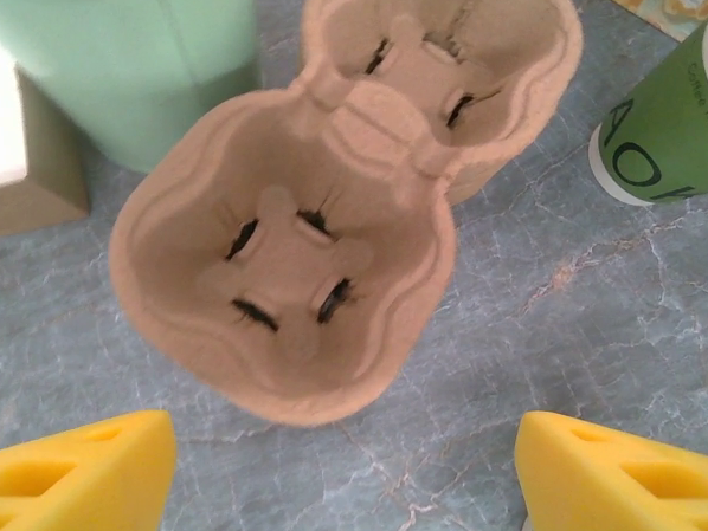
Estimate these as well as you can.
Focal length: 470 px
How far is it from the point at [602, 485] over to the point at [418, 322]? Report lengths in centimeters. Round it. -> 9 cm
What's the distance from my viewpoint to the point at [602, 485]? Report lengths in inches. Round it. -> 3 in
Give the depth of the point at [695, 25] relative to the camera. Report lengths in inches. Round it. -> 12 in
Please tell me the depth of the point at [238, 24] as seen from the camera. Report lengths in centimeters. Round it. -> 18 cm
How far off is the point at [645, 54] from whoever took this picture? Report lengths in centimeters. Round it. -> 30 cm
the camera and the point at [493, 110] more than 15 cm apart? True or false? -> true
